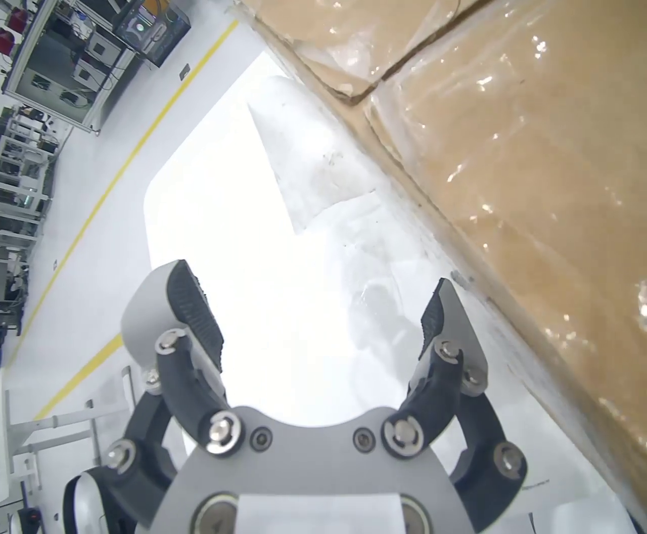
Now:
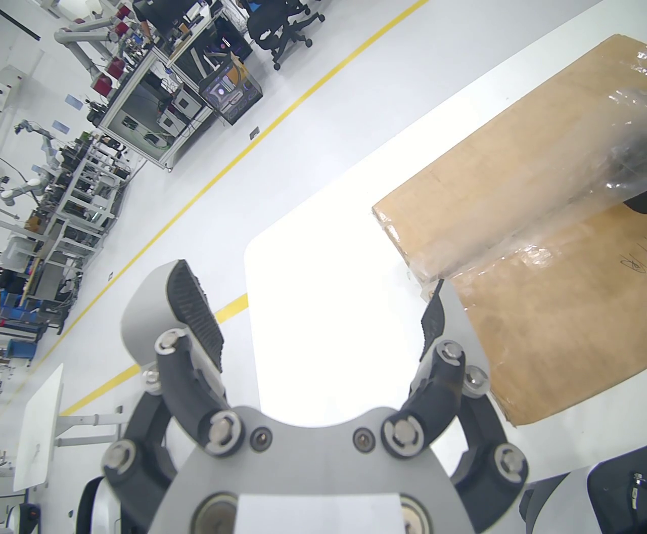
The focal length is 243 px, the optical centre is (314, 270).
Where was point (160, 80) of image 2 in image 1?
[71, 26]
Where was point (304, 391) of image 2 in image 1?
[220, 381]
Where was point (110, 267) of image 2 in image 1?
[53, 255]
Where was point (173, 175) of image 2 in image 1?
[102, 138]
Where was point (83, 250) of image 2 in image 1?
[23, 241]
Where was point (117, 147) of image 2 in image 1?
[41, 119]
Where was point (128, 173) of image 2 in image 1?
[56, 145]
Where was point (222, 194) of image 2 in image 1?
[157, 151]
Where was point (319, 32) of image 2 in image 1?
out of view
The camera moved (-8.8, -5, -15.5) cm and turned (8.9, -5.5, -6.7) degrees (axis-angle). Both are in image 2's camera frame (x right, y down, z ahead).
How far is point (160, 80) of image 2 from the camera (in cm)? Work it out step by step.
Same point in image 1: (71, 26)
Lens distortion: too large to triangulate
Depth ≈ 292.8 cm
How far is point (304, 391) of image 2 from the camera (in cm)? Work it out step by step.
Same point in image 1: (220, 381)
Lens distortion: small
With the camera's turn undone = (220, 381) rotated by (-8.9, 5.5, 6.7) degrees = (224, 414)
Shift in x = 224 − 304 = -80 px
Pixels from centre = 224 − 314 = -90 px
Depth = (focal length × move right − pixels from centre × move ahead) ÷ shift = (243 × (-8.8) − (-90) × (-15.5)) ÷ (-80) = (-2138.4 − 1395) ÷ (-80) = -3533.4 ÷ (-80) = 44.2 cm
